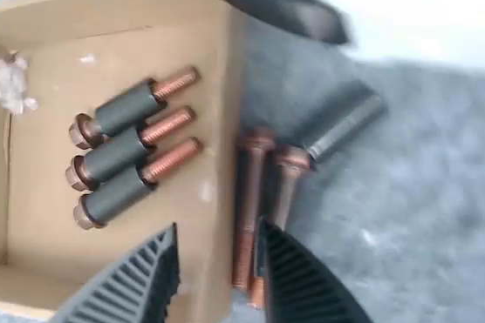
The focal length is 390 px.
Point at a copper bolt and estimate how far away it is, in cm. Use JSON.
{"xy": [257, 143], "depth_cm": 17.5}
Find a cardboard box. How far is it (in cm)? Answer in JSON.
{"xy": [96, 35], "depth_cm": 22.2}
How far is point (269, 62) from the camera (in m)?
0.186
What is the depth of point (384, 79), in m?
0.168
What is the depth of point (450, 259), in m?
0.156
